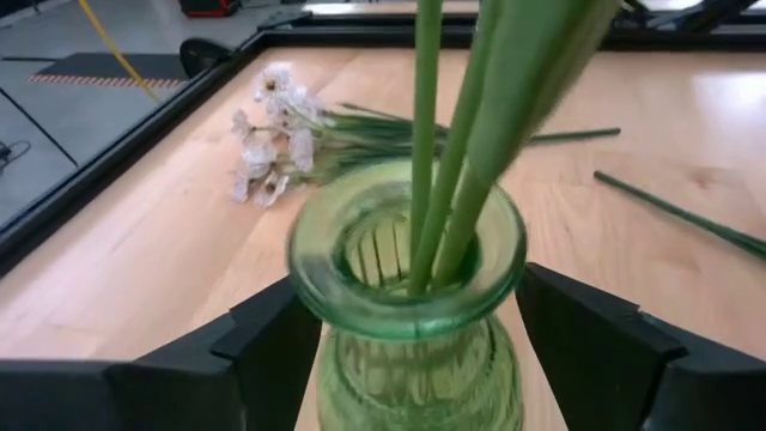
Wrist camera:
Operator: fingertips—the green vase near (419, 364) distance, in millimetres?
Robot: About 21 mm.
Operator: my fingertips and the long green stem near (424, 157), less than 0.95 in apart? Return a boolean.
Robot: False
